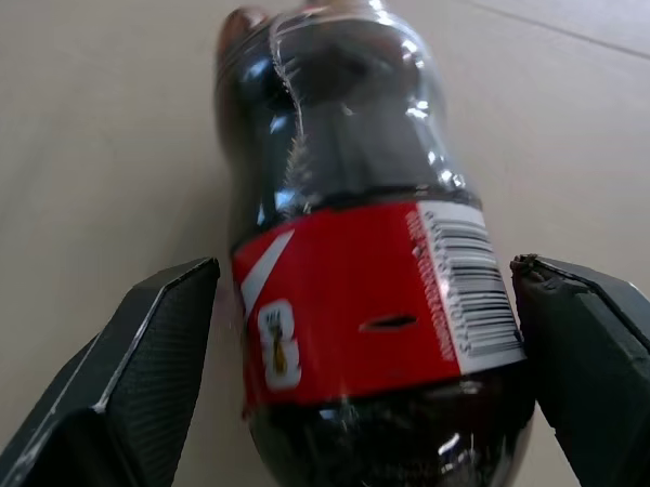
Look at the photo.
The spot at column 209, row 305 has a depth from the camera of 9.4 cm.
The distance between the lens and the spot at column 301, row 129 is 8.8 cm.
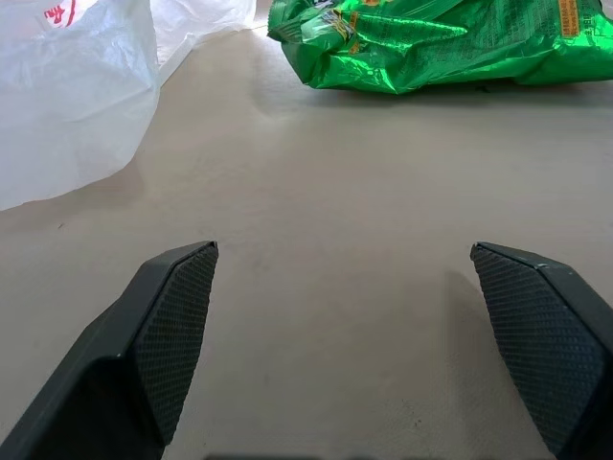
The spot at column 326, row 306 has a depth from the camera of 10.8 cm.
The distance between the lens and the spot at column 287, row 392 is 8.9 cm.
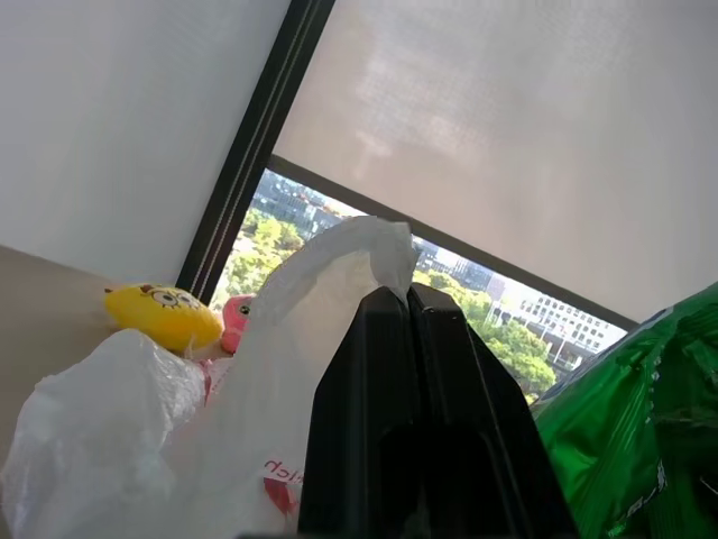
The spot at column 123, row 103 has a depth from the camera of 54.5 cm.
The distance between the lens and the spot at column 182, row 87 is 57.5 cm.
